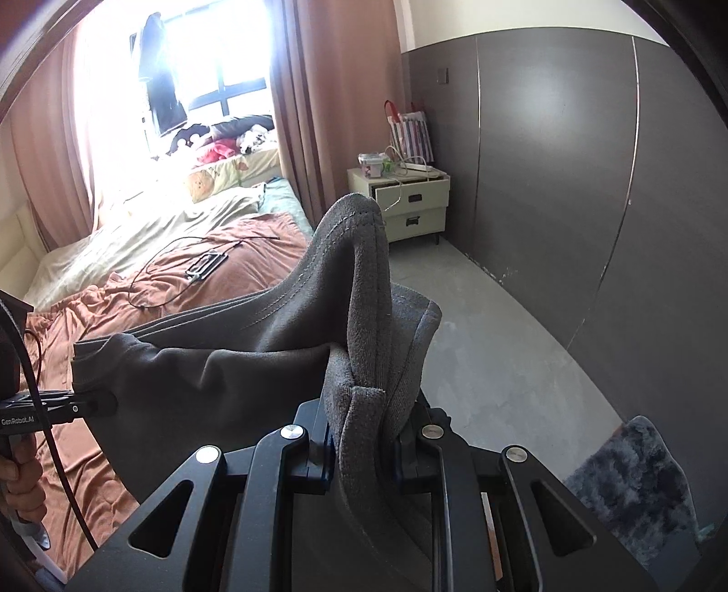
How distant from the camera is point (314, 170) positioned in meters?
1.292

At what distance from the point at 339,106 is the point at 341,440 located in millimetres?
1467

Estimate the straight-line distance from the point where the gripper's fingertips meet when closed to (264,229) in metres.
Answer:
0.595

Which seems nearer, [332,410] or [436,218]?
[332,410]

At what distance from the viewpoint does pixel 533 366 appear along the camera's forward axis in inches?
35.80

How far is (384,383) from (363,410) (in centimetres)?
1.3

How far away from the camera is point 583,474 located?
22.20 inches

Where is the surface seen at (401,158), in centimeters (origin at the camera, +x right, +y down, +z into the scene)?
(21.2, -81.4, 143.8)

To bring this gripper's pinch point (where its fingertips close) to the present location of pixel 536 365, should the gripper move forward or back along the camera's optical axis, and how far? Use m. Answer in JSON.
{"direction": "forward", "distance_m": 0.782}

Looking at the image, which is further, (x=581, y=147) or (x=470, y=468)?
(x=581, y=147)

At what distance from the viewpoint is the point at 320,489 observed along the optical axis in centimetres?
7.6

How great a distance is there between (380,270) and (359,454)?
0.062 meters

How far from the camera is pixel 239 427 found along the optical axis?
162mm

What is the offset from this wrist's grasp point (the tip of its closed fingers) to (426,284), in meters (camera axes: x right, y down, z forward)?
(0.294, -0.145, 1.200)

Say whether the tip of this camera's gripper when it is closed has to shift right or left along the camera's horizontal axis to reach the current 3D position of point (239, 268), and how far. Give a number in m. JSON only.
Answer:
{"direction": "left", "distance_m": 0.238}

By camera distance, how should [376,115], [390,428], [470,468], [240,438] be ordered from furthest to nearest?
1. [376,115]
2. [240,438]
3. [390,428]
4. [470,468]

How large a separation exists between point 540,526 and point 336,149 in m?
1.493

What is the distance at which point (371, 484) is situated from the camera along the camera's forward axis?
8.4 centimetres

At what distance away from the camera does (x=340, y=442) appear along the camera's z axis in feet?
0.284

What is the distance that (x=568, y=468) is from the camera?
0.596 meters

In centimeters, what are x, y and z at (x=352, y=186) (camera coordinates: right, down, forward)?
(-4.9, -60.5, 137.4)

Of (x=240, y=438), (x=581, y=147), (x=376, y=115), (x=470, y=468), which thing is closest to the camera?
(x=470, y=468)

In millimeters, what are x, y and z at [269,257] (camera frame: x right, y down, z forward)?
(-180, -99, 545)

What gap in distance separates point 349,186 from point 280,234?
90.8cm

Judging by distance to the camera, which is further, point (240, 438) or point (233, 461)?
point (240, 438)

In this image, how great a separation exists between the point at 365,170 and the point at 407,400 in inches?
54.31

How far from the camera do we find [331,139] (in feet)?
4.065
